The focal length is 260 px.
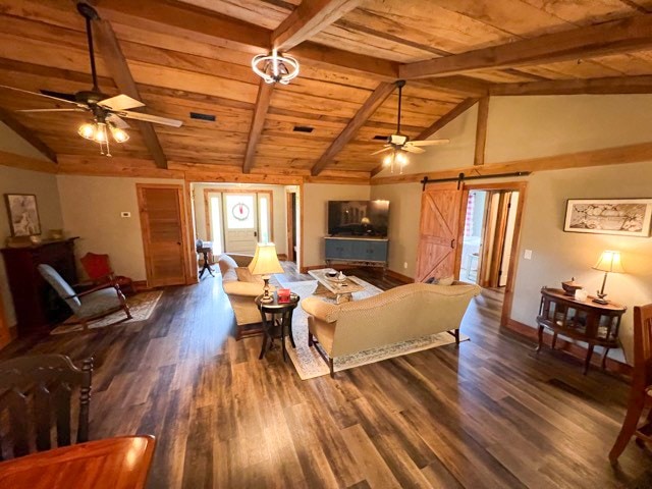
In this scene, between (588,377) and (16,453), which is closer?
(16,453)

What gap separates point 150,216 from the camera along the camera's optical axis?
17.7 ft

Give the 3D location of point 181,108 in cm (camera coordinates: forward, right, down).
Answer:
(375, -204, -193)

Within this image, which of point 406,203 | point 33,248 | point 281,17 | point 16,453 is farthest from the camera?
point 406,203

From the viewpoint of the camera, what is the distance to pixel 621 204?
2.81 metres

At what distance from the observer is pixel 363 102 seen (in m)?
4.07

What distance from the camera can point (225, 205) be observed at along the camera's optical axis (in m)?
8.09

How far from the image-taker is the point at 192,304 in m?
4.75

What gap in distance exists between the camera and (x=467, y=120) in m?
4.53

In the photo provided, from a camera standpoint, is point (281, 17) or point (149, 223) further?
point (149, 223)

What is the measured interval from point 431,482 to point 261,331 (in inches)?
101

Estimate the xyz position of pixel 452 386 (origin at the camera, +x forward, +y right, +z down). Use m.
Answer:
(2.69, 1.29, 1.45)

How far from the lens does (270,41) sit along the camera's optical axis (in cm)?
251

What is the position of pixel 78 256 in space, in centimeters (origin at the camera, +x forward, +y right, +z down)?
(500, -467, 22)

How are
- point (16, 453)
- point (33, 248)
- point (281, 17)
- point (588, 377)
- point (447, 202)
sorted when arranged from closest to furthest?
point (16, 453), point (281, 17), point (588, 377), point (33, 248), point (447, 202)

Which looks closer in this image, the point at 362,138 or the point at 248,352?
the point at 248,352

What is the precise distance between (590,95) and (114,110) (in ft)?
16.5

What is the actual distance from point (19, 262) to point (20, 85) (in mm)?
2196

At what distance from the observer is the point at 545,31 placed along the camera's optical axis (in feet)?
6.82

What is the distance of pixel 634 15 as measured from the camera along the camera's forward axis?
1.76m

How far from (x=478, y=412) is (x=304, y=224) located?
205 inches

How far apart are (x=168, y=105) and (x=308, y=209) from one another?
3702mm

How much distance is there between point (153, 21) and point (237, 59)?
3.20 ft
